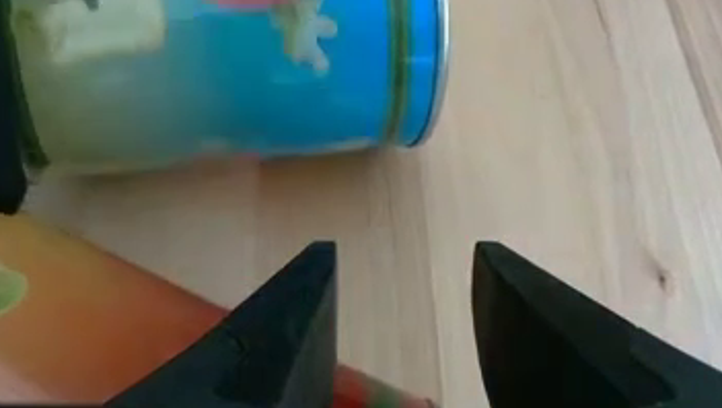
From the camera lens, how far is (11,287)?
8.8 centimetres

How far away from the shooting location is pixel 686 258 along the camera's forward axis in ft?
0.57

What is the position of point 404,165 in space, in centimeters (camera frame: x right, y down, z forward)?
(1.1, -1.0, 17.5)

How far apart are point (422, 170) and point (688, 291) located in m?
0.07

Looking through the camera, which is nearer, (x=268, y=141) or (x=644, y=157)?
(x=268, y=141)

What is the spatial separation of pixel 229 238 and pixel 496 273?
86 mm

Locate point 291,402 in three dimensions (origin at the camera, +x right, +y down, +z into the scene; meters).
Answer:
(-0.007, 0.020, 0.067)

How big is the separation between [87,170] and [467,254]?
0.09 meters

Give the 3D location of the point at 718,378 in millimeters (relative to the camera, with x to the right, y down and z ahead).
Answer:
(34, 17, 66)

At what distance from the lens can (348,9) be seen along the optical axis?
0.395 feet

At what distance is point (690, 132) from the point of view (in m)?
0.19

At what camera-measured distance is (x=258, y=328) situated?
2.93 inches

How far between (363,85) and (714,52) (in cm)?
13.0

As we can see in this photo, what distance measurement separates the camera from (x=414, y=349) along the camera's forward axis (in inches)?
6.21

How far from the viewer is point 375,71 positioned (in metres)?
0.13

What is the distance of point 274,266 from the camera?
0.530 feet

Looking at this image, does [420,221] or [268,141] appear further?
[420,221]

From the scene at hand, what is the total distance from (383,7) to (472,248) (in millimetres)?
70

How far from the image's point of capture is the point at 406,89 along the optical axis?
13.1 centimetres

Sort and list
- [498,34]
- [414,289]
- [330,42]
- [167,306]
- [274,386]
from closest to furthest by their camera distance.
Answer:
[274,386], [167,306], [330,42], [414,289], [498,34]

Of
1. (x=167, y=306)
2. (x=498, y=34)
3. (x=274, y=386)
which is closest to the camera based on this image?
(x=274, y=386)

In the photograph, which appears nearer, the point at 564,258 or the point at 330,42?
the point at 330,42
